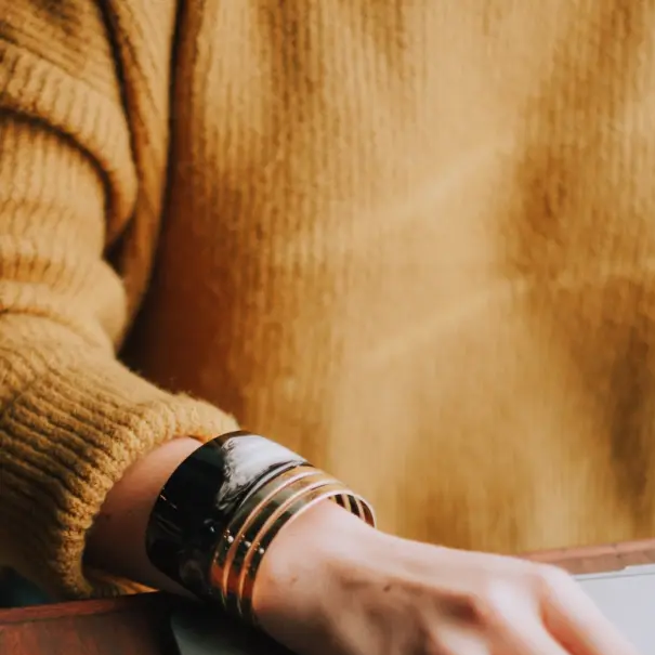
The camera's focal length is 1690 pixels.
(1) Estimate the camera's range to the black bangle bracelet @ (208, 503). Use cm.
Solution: Roughly 62.4 cm
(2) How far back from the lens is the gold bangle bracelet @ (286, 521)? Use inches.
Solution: Roughly 24.4 in
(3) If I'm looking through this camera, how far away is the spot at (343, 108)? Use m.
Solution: Roughly 0.812 m
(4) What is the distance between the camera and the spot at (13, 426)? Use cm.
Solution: Roughly 67.9 cm
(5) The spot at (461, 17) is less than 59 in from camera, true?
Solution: Yes
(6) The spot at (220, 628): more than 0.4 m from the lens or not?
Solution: Yes
